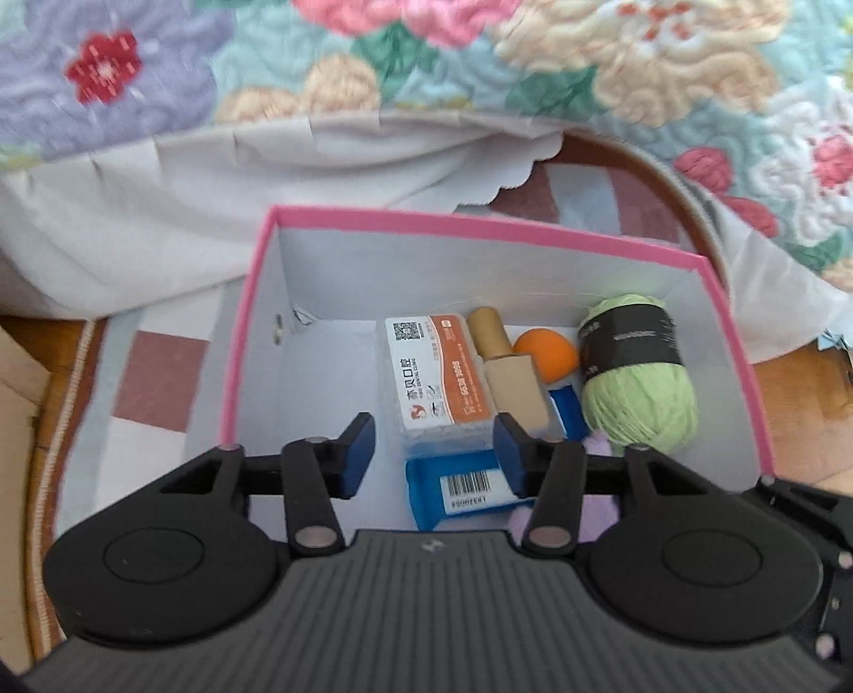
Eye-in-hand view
From where the picture was taken, the barcode sticker located at column 484, row 489 is about 9 inches away.
A grasp on the orange-and-white label requires a jaw opening of about 2 inches.
When the floral quilt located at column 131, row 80 and the orange egg-shaped sponge are compared by camera distance, the farther is the orange egg-shaped sponge.
The z-distance from the camera to the orange-and-white label is 9 inches.
Measured point to point, the floral quilt located at column 131, row 80 and the pink-rimmed white cardboard box located at column 330, row 273 are 7 inches apart.
